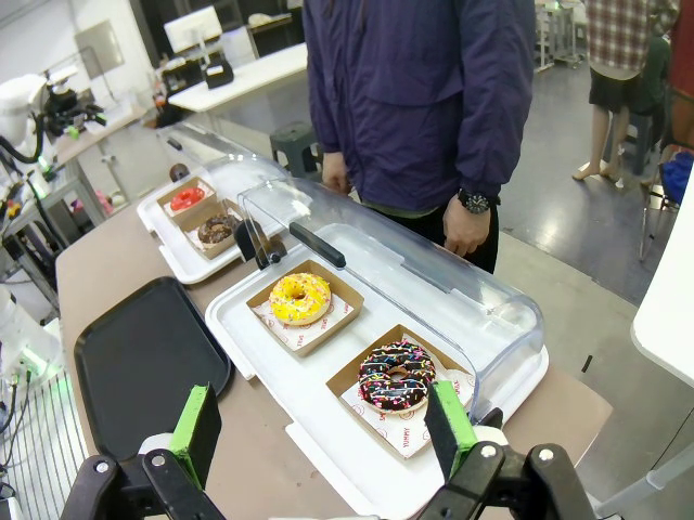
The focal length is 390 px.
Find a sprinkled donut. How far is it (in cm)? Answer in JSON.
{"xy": [403, 358], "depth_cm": 46.7}
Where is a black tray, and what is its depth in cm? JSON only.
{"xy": [143, 354], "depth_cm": 60.6}
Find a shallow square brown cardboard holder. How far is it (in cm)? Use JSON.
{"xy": [338, 286], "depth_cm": 60.9}
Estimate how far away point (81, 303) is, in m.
0.749
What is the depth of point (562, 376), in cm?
44.6
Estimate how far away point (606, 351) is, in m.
1.264
